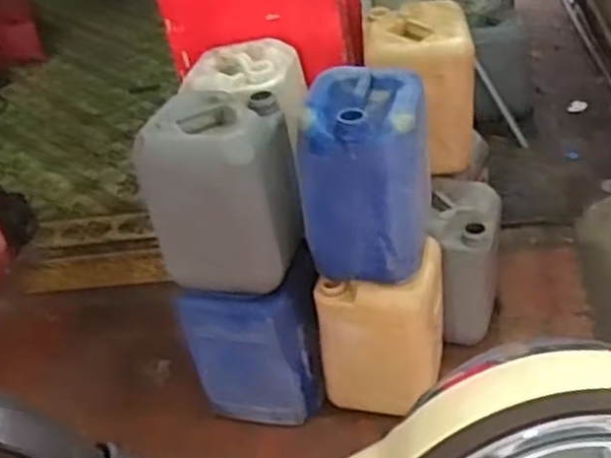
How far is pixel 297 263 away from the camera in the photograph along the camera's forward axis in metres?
1.71

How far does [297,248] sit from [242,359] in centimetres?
29.9

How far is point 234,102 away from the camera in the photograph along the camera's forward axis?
5.336 feet

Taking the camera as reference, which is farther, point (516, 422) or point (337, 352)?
point (337, 352)

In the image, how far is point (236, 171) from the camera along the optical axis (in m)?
1.56

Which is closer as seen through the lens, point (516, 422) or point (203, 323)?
point (516, 422)

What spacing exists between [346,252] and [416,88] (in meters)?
0.36

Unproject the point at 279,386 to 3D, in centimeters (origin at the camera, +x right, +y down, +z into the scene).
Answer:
(-5.6, 36.8, 185.2)

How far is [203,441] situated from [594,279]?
3.536ft

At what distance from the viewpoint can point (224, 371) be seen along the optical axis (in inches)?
72.38

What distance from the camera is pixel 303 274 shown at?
1730mm

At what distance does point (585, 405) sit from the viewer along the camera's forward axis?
1.485 ft

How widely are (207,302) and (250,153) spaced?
38.0 centimetres

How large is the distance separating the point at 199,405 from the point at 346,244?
61.5cm

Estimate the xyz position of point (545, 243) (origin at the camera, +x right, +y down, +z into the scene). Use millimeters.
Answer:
(720, 44, 2281)

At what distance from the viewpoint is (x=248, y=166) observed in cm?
156.7

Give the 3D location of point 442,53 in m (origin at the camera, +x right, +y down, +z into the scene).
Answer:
(0.324, -0.414, 1.824)

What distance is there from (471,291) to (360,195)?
0.54 m

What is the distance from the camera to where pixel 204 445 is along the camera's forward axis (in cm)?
190.2

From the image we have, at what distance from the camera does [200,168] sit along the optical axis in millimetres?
1580
